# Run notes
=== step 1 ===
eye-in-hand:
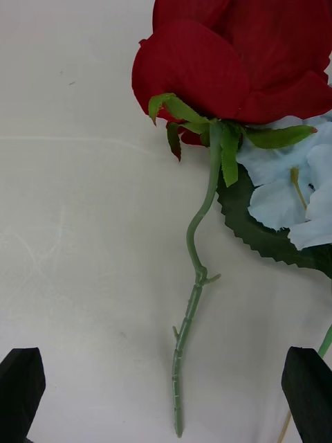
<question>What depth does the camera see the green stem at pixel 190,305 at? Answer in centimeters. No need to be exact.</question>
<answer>20</answer>
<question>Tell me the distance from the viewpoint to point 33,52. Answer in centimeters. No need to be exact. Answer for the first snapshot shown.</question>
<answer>17</answer>
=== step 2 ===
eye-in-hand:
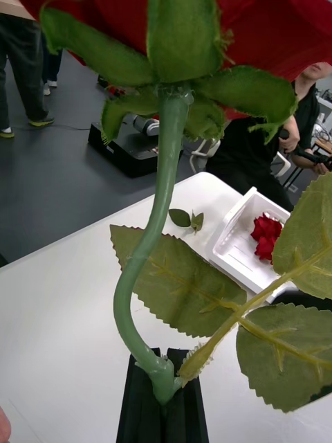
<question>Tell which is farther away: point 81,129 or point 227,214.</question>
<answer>point 81,129</answer>
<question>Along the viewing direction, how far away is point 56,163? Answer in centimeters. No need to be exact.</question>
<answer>199</answer>
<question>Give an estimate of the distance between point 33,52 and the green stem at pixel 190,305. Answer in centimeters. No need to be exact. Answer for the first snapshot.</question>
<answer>20</answer>
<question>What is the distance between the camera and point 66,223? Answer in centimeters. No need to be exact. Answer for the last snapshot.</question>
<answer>160</answer>
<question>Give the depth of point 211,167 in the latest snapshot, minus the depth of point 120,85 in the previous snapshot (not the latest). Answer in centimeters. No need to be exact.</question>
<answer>132</answer>
